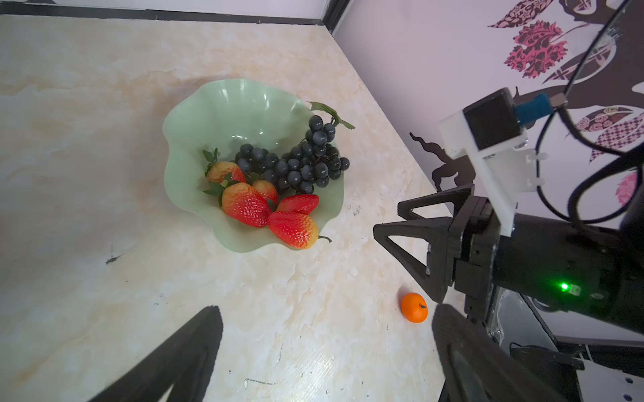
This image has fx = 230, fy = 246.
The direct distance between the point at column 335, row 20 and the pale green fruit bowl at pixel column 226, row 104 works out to 0.500 m.
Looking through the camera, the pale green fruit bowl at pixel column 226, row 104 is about 0.299 m away.
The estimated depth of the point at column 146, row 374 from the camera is 0.061 m.
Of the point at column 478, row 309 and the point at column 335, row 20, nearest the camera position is the point at column 478, row 309.
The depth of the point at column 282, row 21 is 0.531 m.
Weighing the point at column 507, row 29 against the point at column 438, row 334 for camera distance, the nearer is the point at column 438, row 334.
